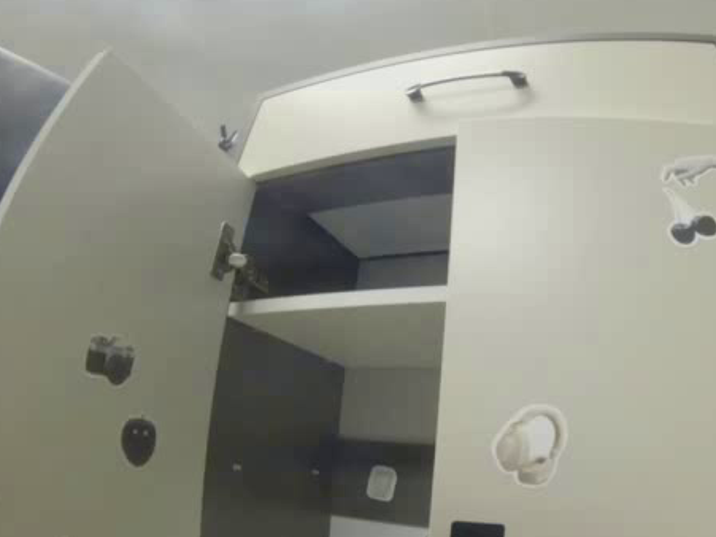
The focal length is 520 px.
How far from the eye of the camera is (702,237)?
262 millimetres

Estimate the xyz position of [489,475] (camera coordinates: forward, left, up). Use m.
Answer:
(0.246, -0.071, -0.125)

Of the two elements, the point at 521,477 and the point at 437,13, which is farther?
the point at 437,13

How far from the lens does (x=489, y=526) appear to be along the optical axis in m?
0.230

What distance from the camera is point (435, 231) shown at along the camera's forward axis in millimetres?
561

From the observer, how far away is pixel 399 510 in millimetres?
528

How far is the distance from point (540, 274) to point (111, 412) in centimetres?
28.9

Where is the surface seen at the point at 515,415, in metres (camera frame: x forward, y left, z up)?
(0.257, -0.086, -0.089)

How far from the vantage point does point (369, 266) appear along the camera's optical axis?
2.174ft

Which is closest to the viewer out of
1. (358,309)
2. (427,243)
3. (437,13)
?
(358,309)

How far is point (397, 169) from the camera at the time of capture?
1.407ft

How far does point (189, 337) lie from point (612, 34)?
47.3cm

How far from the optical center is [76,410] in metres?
0.270

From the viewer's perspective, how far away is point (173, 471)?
33.7 centimetres

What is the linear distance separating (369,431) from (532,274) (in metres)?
0.382

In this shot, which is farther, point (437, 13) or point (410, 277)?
point (437, 13)

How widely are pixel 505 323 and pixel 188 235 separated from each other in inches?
9.95

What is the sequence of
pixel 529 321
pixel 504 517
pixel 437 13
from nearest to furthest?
pixel 504 517, pixel 529 321, pixel 437 13

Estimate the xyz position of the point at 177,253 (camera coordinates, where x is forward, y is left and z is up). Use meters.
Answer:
(0.377, 0.138, 0.019)

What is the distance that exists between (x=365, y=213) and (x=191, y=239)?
20.4 centimetres

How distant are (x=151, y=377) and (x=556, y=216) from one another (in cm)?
29.9

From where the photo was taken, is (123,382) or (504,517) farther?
(123,382)

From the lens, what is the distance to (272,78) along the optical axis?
1578 millimetres
